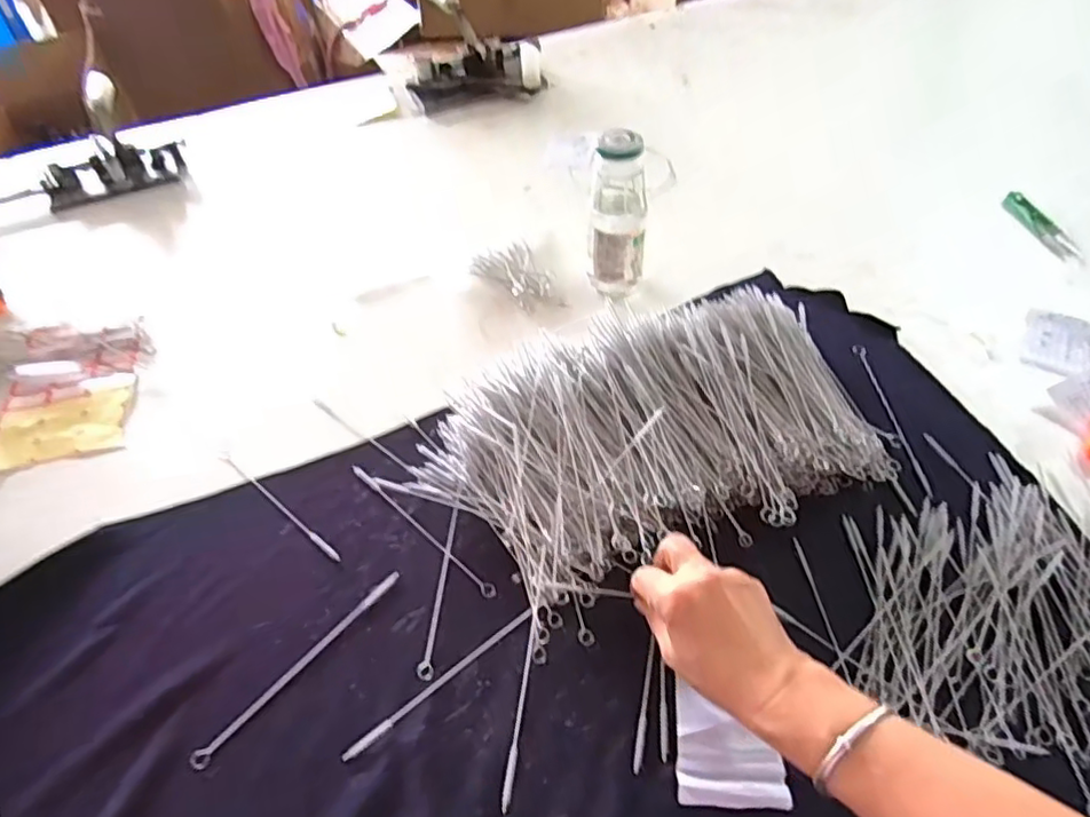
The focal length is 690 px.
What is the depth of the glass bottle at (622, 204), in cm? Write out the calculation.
Edges: (622, 128), (614, 300)
Physical span across the line of sight ≈ 17.3 cm
Span in pixels = √((622 - 614)² + (300 - 128)²) = 172 px
Distance from the camera = focal length × physical span / span in pixels = 690 × 17.3 / 172 = 69.4 cm
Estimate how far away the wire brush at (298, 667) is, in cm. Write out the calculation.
Edges: (192, 767), (394, 572)
Physical span across the line of sight ≈ 19.9 cm
Span in pixels = √((394 - 192)² + (767 - 572)²) = 281 px
Distance from the camera = focal length × physical span / span in pixels = 690 × 19.9 / 281 = 48.9 cm
